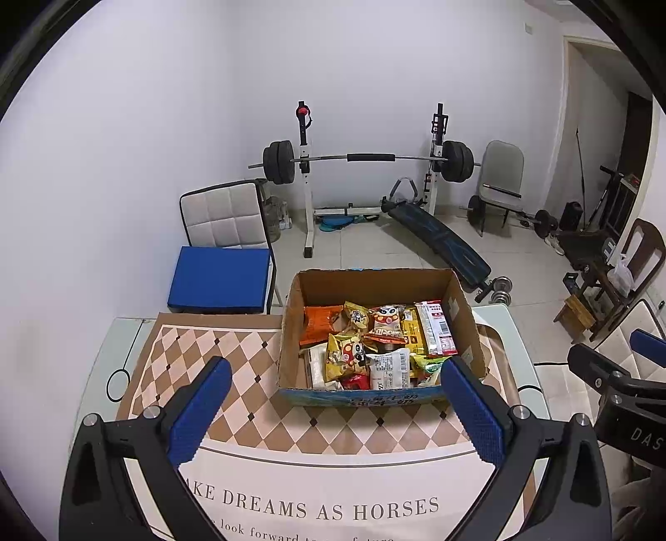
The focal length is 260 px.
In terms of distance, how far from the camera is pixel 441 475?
12.49 inches

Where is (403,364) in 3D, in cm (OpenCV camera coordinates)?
(12.4, 15.0, 43.3)

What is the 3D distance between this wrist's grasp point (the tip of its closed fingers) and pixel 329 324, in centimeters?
38.2

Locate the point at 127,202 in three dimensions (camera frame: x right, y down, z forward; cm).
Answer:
(-72.0, -27.3, 64.1)

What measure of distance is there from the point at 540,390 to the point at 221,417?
2.238 feet

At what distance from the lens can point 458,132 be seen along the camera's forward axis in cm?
174.4

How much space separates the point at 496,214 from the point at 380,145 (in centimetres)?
141.1

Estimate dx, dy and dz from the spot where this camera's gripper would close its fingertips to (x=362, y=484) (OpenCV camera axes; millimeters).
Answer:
(46, 302, 195)

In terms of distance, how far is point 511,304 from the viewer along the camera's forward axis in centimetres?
152.6

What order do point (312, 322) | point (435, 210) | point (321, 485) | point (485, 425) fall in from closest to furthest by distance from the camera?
point (485, 425)
point (321, 485)
point (312, 322)
point (435, 210)

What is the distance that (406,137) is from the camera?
5.941ft

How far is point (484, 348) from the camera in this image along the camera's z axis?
1.608 ft

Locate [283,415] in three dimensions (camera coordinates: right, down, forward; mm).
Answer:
(-96, 250, 424)

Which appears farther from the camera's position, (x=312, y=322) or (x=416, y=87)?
(x=416, y=87)

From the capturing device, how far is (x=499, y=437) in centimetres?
6.0

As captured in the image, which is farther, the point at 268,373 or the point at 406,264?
the point at 406,264

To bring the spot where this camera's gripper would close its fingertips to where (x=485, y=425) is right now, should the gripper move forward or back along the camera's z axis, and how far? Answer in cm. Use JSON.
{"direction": "back", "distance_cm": 6.0}

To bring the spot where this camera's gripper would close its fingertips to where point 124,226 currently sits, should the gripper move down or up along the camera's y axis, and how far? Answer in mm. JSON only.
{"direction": "up", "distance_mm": 223}

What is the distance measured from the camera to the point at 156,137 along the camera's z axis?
2.357 feet

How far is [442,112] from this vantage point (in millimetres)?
1627

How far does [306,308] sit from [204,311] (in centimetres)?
63.0

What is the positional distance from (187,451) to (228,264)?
1073 millimetres

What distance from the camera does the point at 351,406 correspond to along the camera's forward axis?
0.42 meters

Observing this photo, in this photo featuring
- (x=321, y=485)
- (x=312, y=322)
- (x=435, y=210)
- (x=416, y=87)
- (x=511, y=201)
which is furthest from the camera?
(x=435, y=210)

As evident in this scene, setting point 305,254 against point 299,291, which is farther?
point 305,254

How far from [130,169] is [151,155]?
0.14 meters

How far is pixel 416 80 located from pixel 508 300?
5.803 feet
